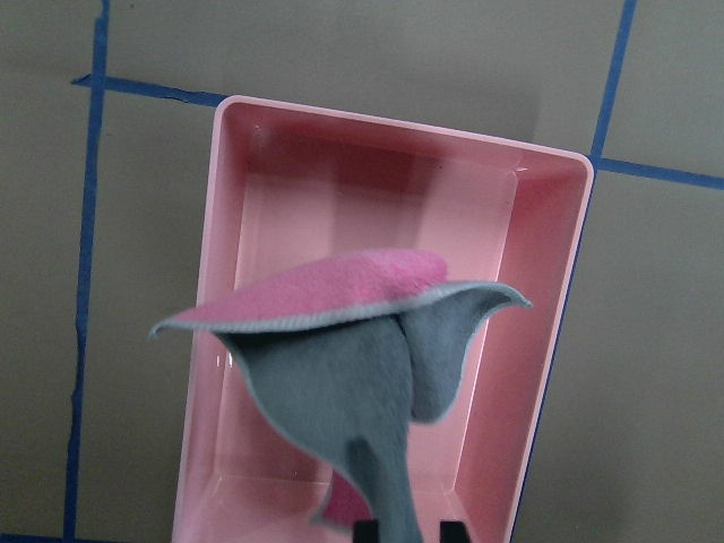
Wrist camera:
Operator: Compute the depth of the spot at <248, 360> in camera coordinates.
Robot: Close to 237 mm.
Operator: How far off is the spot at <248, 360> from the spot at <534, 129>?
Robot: approx 322 mm
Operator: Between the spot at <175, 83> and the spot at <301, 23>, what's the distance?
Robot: Straight line: 107 mm.
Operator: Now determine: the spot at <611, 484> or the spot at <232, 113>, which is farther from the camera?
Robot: That would be the spot at <611, 484>.
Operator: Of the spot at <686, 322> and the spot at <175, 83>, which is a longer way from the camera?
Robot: the spot at <686, 322>
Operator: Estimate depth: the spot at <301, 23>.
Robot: It's 404 mm away.
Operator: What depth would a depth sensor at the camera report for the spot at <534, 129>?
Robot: Close to 438 mm.
